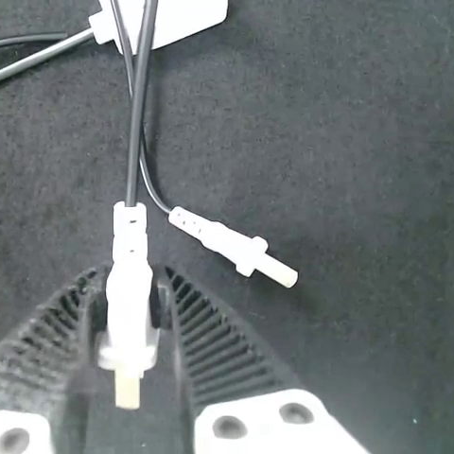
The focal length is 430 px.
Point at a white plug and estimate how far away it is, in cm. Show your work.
Location: (246, 251)
Edges: (169, 215), (296, 278)
Apparent size = √((296 − 169)² + (278 − 215)²) = 142 px
Real size ≈ 5.4 cm
Distance = focal length × real size ÷ apparent size = 430 × 5.4 ÷ 142 = 16.4 cm
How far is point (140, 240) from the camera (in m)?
0.13
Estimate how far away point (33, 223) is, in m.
0.18
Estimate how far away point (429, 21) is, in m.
0.18
